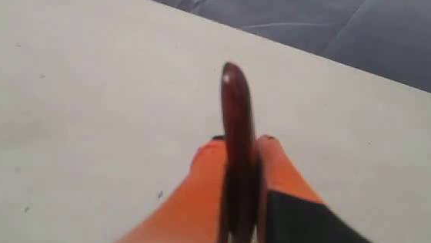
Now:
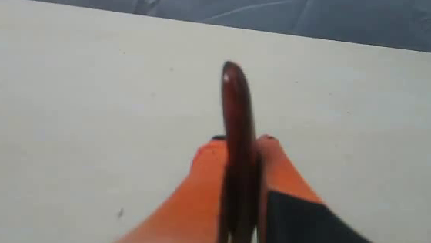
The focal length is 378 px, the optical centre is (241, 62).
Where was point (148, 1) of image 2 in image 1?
[194, 1]
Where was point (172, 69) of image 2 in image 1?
[215, 76]
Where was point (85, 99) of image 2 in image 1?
[138, 91]
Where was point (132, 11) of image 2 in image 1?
[177, 7]
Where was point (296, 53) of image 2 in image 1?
[327, 80]
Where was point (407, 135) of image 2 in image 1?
[419, 179]
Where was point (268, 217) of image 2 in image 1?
on the gripper
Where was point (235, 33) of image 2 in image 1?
[274, 50]
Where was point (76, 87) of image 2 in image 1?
[132, 78]
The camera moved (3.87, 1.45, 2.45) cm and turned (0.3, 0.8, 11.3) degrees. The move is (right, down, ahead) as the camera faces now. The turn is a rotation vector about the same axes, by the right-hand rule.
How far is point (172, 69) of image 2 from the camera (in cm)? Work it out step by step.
In image 1: (215, 76)
Lens distortion: small
Corrected for the turn = (215, 76) rotated by (-0.3, -0.8, -11.3) degrees = (213, 83)
Shift in x = 213 - 172 = 41 px
Pixels from centre = 213 - 241 = -28 px
Depth = (focal length · move right - pixels from centre · move ahead) / shift = (378 · 3.87 - (-28) · 2.45) / 41 = (1462.86 - (-68.6)) / 41 = 1531.46 / 41 = 37.4 cm
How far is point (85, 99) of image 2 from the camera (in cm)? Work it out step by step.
In image 1: (138, 91)
Lens distortion: small
Corrected for the turn = (138, 91) rotated by (-0.3, -0.8, -11.3) degrees = (140, 113)
Shift in x = 140 - 85 = 55 px
Pixels from centre = 140 - 241 = -101 px
Depth = (focal length · move right - pixels from centre · move ahead) / shift = (378 · 3.87 - (-101) · 2.45) / 55 = (1462.86 - (-247.45)) / 55 = 1710.31 / 55 = 31.1 cm
